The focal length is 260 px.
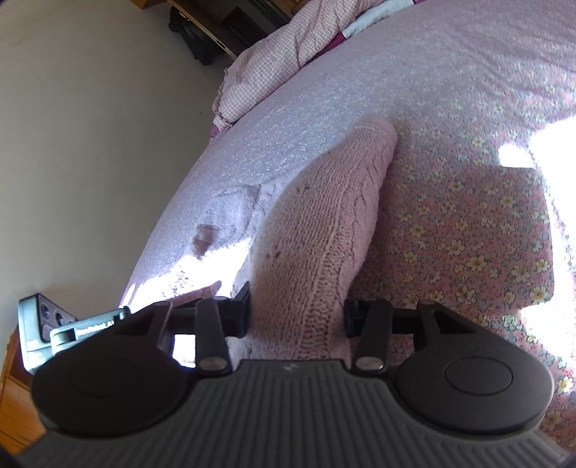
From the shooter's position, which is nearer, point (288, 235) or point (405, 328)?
point (405, 328)

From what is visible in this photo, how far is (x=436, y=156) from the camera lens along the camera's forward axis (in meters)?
0.189

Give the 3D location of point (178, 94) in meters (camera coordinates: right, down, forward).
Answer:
(-1.070, -1.195, 2.154)

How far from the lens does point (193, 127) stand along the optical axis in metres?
2.196

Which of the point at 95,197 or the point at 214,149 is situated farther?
the point at 95,197

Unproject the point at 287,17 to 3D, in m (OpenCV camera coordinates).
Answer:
(-0.056, -2.330, 2.421)

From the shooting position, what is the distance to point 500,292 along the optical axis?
10.4cm

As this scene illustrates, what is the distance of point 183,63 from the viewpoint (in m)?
2.298

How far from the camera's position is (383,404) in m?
0.042

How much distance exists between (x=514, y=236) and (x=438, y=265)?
0.051 metres

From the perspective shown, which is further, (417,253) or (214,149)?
(214,149)

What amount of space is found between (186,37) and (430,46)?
3.017 metres

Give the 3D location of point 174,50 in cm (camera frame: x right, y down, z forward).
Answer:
(-125.4, -182.4, 224.3)

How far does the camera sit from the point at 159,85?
2.006 m

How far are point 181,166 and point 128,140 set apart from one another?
0.495 m

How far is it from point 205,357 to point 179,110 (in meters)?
2.508

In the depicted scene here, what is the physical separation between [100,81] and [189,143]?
990 mm

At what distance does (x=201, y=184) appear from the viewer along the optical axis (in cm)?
57.2

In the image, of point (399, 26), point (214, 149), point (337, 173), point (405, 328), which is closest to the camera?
point (405, 328)

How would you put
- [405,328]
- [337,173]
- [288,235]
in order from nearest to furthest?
[405,328]
[288,235]
[337,173]

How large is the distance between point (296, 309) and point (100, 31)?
2.919 meters

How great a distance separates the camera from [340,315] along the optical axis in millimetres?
104

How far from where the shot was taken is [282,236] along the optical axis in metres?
0.126
